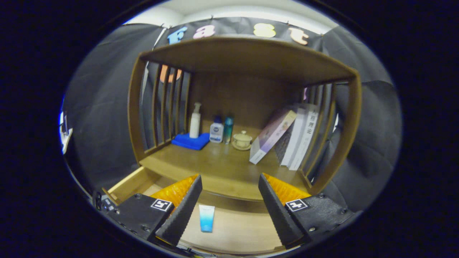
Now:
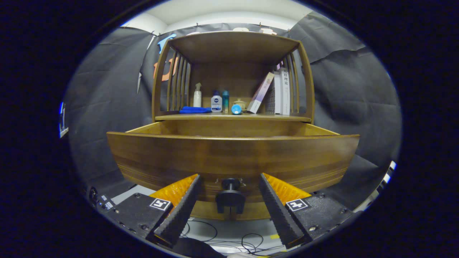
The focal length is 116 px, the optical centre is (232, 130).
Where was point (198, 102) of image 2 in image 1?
[195, 127]
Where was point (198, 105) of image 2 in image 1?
[195, 131]
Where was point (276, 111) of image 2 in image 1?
[283, 162]
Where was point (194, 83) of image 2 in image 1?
[193, 101]
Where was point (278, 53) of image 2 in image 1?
[313, 77]
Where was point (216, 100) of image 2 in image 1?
[215, 129]
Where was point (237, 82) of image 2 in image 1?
[247, 107]
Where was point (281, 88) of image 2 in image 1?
[300, 136]
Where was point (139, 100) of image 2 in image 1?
[144, 101]
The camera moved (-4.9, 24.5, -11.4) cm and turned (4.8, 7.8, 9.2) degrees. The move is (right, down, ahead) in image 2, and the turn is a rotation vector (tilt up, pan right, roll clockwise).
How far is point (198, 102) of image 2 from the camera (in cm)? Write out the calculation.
Same point in image 1: (195, 127)
Lens distortion: too large to triangulate
Depth ≈ 61.0 cm
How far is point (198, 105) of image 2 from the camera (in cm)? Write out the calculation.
Same point in image 1: (195, 131)
Lens distortion: too large to triangulate
Depth ≈ 61.2 cm
